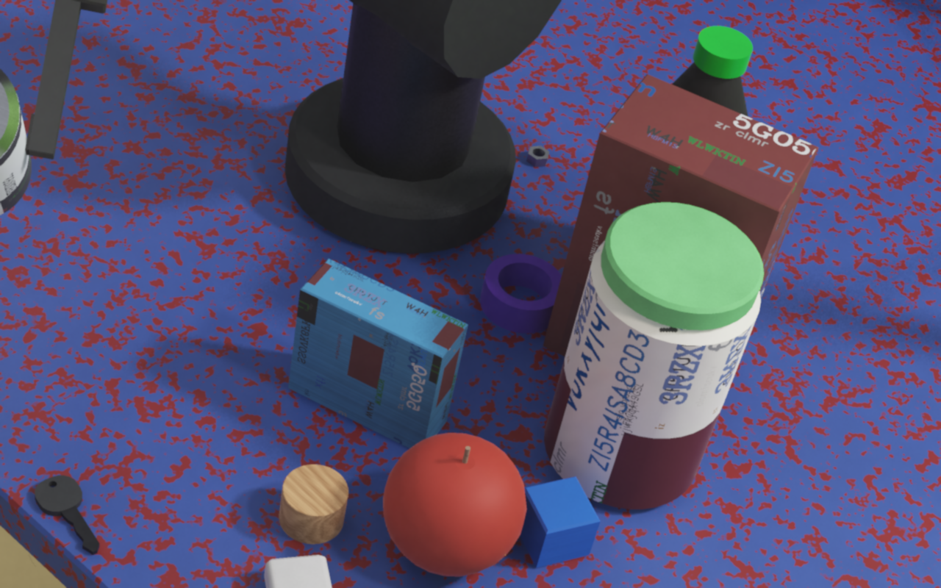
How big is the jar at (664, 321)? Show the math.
Actual span ~ 16.5 cm
Endpoints: (613, 506), (697, 207)
Span in the image = sqrt((697 - 613)**2 + (506 - 207)**2) = 311 px
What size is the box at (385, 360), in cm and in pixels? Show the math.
Actual span ~ 9.1 cm
Endpoints: (296, 318), (452, 392)
Span in the image = sqrt((452 - 296)**2 + (392 - 318)**2) = 173 px
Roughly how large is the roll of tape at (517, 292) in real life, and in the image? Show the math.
Actual span ~ 4.2 cm
Endpoints: (483, 283), (554, 302)
Span in the image = sqrt((554 - 483)**2 + (302 - 283)**2) = 73 px
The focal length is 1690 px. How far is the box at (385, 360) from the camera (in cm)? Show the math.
Depth = focal length * actual span / span in the image = 1690 * 9.1 / 173 = 88.9 cm
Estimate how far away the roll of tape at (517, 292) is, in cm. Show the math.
Depth = focal length * actual span / span in the image = 1690 * 4.2 / 73 = 97.2 cm
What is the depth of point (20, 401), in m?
0.886
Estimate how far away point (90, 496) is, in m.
0.849
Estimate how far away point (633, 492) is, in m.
0.880
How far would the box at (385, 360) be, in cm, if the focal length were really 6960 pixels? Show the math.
Depth = focal length * actual span / span in the image = 6960 * 9.1 / 173 = 366.1 cm
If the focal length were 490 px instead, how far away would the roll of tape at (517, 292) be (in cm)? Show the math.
Depth = focal length * actual span / span in the image = 490 * 4.2 / 73 = 28.2 cm
